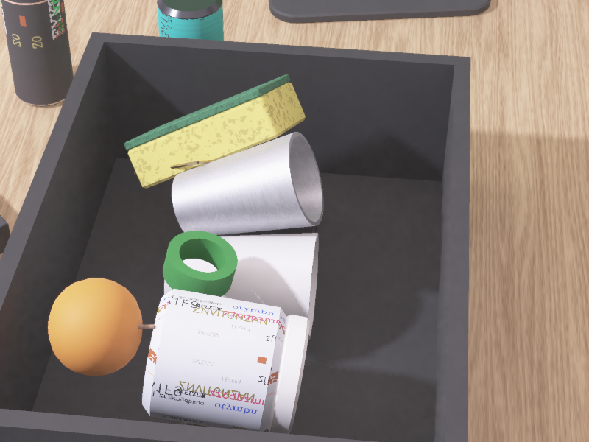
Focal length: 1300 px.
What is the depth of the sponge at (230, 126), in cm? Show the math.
Real size ~ 13.2 cm
Edges: (133, 166), (298, 99)
Size in the image = sqrt((298 - 133)**2 + (166 - 99)**2) = 178 px
Depth = focal length * real size / size in the image = 1300 * 13.2 / 178 = 96.4 cm
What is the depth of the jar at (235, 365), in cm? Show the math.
Real size ~ 9.5 cm
Edges: (149, 350), (301, 377)
Size in the image = sqrt((301 - 149)**2 + (377 - 350)**2) = 154 px
Depth = focal length * real size / size in the image = 1300 * 9.5 / 154 = 80.2 cm
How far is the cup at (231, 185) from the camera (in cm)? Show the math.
Real size ~ 10.8 cm
Edges: (171, 191), (320, 177)
Size in the image = sqrt((320 - 171)**2 + (191 - 177)**2) = 150 px
Depth = focal length * real size / size in the image = 1300 * 10.8 / 150 = 93.6 cm
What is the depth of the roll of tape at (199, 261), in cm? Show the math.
Real size ~ 4.7 cm
Edges: (165, 256), (236, 267)
Size in the image = sqrt((236 - 165)**2 + (267 - 256)**2) = 72 px
Depth = focal length * real size / size in the image = 1300 * 4.7 / 72 = 84.9 cm
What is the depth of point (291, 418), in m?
0.81
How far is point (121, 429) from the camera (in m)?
0.74
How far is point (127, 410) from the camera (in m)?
0.90
